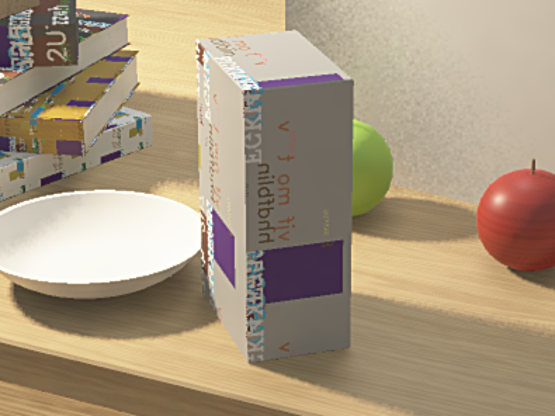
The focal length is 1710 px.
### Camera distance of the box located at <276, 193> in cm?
94.9

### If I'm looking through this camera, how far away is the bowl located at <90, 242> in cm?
113.5

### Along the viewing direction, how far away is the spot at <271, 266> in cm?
96.5

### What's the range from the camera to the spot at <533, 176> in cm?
108.1

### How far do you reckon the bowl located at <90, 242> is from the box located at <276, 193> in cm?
22.6

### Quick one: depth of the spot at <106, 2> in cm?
169.3

